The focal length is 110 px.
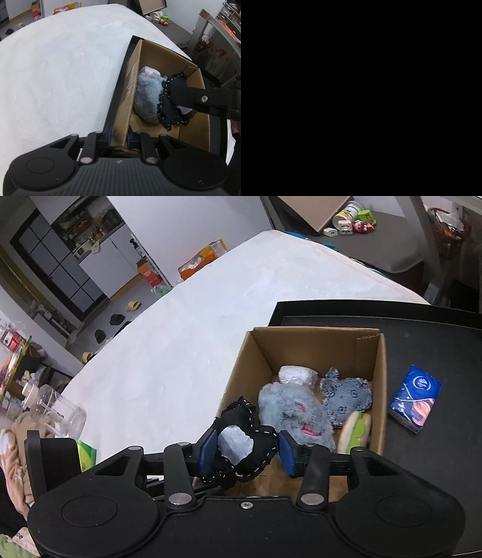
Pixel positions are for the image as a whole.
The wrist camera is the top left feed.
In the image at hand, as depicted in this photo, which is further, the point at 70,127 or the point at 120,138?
the point at 70,127

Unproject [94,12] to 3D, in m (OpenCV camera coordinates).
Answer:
(-0.112, -0.411, 0.390)

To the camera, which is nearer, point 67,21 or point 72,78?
point 72,78

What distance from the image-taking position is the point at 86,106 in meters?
0.205

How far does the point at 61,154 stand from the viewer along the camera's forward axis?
0.060 m

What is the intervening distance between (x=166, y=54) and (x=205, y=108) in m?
0.146

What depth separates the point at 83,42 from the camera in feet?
0.929

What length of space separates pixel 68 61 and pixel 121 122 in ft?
0.693

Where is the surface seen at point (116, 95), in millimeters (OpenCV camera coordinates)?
(-5, -12, 219)

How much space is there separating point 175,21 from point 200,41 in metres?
0.384

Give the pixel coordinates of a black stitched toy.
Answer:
(167, 114)

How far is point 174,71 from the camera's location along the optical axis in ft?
0.736

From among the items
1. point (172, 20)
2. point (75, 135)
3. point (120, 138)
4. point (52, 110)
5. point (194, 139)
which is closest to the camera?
point (75, 135)

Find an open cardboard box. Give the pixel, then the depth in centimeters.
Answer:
(166, 60), 20.6 centimeters

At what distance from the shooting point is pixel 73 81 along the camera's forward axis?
22.3 cm

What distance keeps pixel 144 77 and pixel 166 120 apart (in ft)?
0.264

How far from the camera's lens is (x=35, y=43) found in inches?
10.03

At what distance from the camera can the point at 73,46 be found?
0.269 m

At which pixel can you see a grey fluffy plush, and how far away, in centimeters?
[146,96], 17.6 centimeters

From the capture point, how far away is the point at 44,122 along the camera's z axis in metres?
0.173
